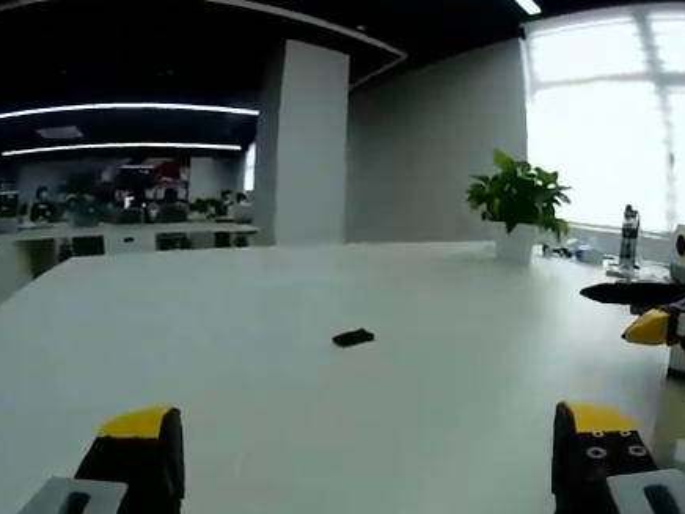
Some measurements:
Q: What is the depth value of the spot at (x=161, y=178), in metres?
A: 4.67 m.
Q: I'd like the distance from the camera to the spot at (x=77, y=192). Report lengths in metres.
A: 3.94 m.
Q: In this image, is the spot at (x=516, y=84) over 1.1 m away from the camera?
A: Yes.
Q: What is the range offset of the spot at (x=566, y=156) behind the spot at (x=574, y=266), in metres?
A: 1.10 m.
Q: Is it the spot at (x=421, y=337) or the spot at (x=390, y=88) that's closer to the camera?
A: The spot at (x=421, y=337).
